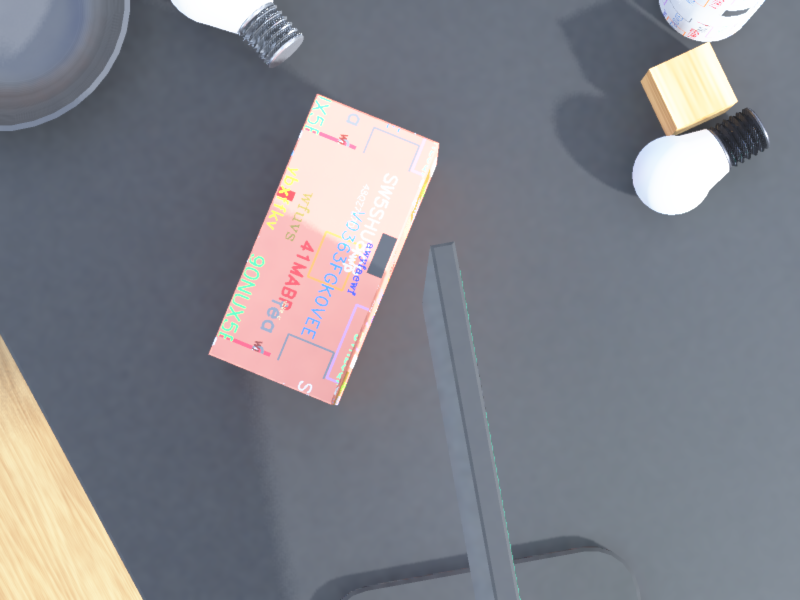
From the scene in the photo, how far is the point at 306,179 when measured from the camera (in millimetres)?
879

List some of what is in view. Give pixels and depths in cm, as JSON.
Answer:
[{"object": "box", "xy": [326, 250], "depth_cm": 87.7}, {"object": "bulb", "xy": [695, 162], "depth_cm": 91.8}]

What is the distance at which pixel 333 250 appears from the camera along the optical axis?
0.877 m

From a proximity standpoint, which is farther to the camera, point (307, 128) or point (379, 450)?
point (379, 450)

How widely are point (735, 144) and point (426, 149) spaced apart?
17.2cm

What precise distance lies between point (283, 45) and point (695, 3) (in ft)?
0.709

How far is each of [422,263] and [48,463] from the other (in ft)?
3.041

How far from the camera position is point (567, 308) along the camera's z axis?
953 millimetres

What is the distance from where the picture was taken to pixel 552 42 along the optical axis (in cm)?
96.2

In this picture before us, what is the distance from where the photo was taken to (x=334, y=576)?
944 mm

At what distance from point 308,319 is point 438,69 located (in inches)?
6.92

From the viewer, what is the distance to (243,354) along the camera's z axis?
87.4 cm

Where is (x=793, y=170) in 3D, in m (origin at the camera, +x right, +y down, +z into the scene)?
(0.216, -0.071, 0.957)

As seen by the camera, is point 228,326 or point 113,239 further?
point 113,239

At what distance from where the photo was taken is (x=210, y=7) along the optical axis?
92.0 centimetres

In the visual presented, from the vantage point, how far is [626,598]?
3.060 feet

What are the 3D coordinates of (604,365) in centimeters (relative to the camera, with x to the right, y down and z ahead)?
(11.2, 3.6, 95.1)
